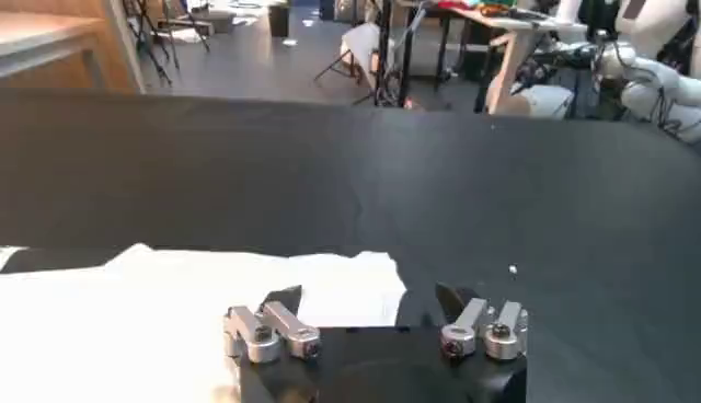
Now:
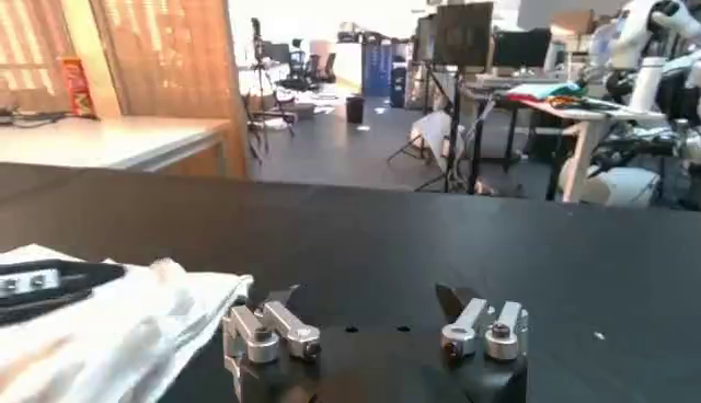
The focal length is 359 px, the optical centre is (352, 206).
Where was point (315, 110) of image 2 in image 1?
[235, 20]
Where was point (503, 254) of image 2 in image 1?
[414, 173]
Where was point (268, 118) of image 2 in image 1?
[177, 29]
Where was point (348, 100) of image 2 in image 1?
[271, 9]
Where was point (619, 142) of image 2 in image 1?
[543, 56]
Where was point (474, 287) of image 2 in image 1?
[375, 215]
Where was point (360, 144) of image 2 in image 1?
[287, 61]
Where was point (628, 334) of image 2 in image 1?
[544, 260]
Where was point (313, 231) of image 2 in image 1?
[179, 154]
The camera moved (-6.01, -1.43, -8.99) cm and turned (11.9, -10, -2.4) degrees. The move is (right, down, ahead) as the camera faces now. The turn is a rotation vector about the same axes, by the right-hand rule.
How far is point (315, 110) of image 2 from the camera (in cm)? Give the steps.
Match in image 1: (235, 20)
Lens distortion: small
Corrected for the turn = (235, 20) rotated by (-11.9, 10, 2.4) degrees = (313, 109)
Shift in x = 313 - 315 = -2 px, too small to triangulate
Depth ~ 621.8 cm
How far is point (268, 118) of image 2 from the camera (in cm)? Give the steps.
Match in image 1: (177, 29)
Lens distortion: small
Corrected for the turn = (177, 29) rotated by (-11.9, 10, 2.4) degrees = (264, 117)
Shift in x = 264 - 268 = -4 px, too small to triangulate
Depth ~ 539.6 cm
